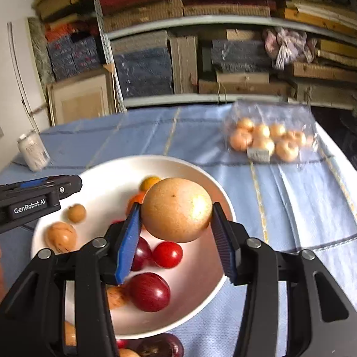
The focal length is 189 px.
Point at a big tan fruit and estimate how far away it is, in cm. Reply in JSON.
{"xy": [177, 209], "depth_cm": 10.5}
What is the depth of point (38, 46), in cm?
102.8
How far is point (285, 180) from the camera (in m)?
0.259
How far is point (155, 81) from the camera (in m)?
1.204
